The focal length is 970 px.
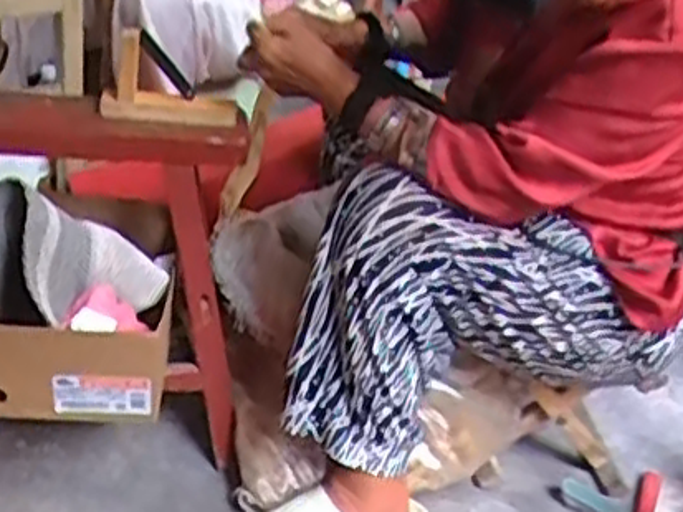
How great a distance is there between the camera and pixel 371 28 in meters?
1.231

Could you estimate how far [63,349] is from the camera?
1.046 metres

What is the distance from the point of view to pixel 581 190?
98.1cm

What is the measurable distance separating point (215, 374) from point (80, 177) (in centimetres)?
64.7

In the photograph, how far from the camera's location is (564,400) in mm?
1288

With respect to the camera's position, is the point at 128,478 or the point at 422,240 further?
the point at 128,478

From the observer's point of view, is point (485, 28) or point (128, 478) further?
point (128, 478)

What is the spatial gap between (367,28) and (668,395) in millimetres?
736

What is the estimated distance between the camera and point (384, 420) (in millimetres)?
1063

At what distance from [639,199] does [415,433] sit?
14.05 inches

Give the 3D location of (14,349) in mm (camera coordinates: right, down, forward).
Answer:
(-354, 101, 1039)

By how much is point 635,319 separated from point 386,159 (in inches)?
13.25

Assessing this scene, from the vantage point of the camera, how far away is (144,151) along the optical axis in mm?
1148

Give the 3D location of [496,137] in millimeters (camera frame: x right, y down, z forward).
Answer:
(155, -118, 972)

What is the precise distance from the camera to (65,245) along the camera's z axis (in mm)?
1064

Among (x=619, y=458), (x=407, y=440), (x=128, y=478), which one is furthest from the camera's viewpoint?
(x=619, y=458)

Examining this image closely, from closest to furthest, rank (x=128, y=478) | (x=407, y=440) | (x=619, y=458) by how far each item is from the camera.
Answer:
1. (x=407, y=440)
2. (x=128, y=478)
3. (x=619, y=458)

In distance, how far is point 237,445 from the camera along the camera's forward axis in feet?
4.009

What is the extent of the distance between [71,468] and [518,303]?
0.607 metres

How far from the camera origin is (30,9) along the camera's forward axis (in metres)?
1.962

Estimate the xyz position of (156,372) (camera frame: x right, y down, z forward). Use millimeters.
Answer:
(-213, 134, 1110)

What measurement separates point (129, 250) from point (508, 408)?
1.735ft

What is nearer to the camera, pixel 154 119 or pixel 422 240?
pixel 422 240
